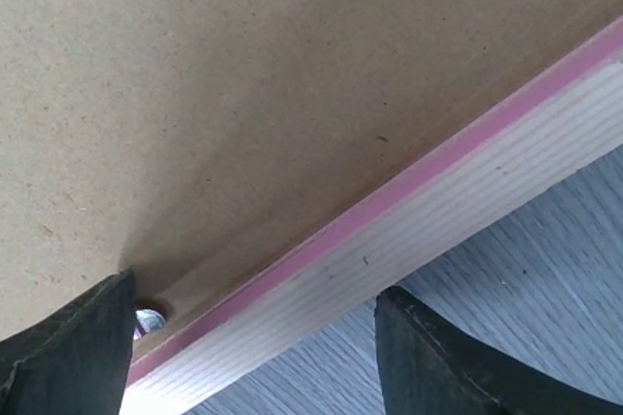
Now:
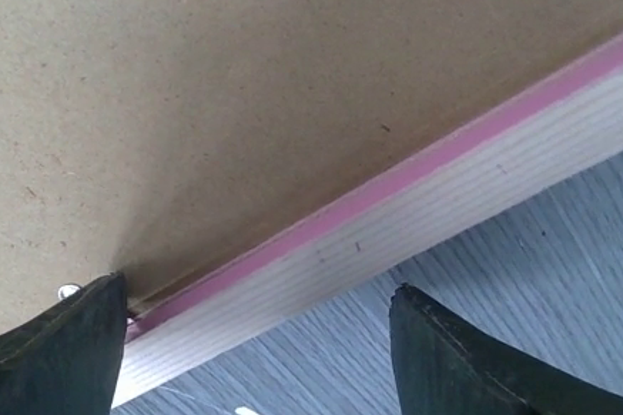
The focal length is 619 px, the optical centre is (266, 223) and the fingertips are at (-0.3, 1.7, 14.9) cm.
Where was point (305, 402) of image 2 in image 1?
out of view
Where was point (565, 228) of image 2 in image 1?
[545, 266]
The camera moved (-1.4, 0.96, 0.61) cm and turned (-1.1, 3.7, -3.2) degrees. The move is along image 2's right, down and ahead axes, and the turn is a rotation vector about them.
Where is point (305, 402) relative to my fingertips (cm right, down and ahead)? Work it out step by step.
Match in image 1: out of view, so can't triangulate
Estimated depth: about 18.5 cm
Right of the camera = (x - centre x) * depth / focal length = (305 - 266) * 18.5 / 619 = 1.2 cm
Down from the camera = (y - centre y) * depth / focal length = (402 - 223) * 18.5 / 619 = 5.3 cm
From the fingertips = (right, down, depth) - fingertips = (1.2, 5.3, 18.5) - (-0.3, 1.7, 14.9) = (1.5, 3.6, 3.6) cm
Between the fingers? no
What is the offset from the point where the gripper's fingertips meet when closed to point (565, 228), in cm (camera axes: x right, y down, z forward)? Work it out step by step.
Match in image 1: (545, 266)
Lens distortion: small
Corrected for the turn = (545, 266) rotated by (1.1, -3.7, 3.2) degrees = (495, 267)
Disparity in x = 495 - 565 = -70 px
Pixels from centre = 495 - 266 = 229 px
Depth = (focal length * move right - pixels from centre * move ahead) / disparity = (619 * (-1.4) - 229 * 0.61) / (-70) = (-866.6 - 139.69) / (-70) = -1006.29 / (-70) = 14.4 cm
Right of the camera = (x - centre x) * depth / focal length = (565 - 266) * 14.4 / 619 = 7.0 cm
Down from the camera = (y - centre y) * depth / focal length = (228 - 223) * 14.4 / 619 = 0.1 cm
From the fingertips = (right, down, depth) - fingertips = (7.0, 0.1, 14.4) - (-0.3, 1.7, 14.9) = (7.3, -1.6, -0.5) cm
Between the fingers? no
